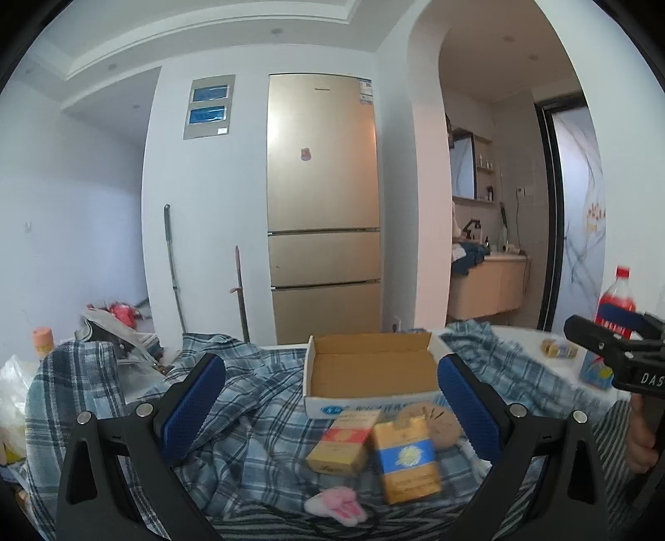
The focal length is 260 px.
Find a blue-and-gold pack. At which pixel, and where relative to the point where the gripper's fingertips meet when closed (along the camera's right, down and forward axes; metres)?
[410, 458], offset (0.073, 0.132, 0.059)

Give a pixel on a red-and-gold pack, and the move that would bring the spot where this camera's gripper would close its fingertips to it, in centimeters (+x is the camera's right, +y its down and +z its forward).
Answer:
[343, 441], offset (1.2, 13.3, 9.9)

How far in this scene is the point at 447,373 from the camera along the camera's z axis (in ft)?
0.314

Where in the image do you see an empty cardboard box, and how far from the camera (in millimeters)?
[370, 371], 421 millimeters

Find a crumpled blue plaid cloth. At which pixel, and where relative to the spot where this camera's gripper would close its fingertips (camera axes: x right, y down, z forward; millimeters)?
[258,416], offset (-101, 151, 174)

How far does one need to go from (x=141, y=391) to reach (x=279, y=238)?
908 millimetres

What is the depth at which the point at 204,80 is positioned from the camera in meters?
1.238

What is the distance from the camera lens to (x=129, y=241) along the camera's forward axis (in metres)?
2.596

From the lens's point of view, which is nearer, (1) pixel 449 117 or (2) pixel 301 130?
(2) pixel 301 130

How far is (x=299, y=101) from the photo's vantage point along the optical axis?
990 millimetres

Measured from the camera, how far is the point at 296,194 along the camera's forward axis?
108.7 cm

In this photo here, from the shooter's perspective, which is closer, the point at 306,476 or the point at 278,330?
the point at 306,476

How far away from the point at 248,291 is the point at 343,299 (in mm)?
735

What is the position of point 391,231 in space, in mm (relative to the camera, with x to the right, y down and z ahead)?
(393, -329, 1659)

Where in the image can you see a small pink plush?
[337,506]

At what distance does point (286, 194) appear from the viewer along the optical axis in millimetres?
1078

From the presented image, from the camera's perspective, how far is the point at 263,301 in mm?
1669

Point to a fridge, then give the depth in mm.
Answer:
(324,208), 1124 mm

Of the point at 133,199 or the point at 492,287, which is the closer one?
the point at 492,287

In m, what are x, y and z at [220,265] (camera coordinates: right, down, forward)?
(-0.737, -0.102, 1.560)

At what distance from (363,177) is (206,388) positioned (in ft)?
3.898

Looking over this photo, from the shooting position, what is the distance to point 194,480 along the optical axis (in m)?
0.165

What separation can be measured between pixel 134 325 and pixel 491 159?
4.062 meters
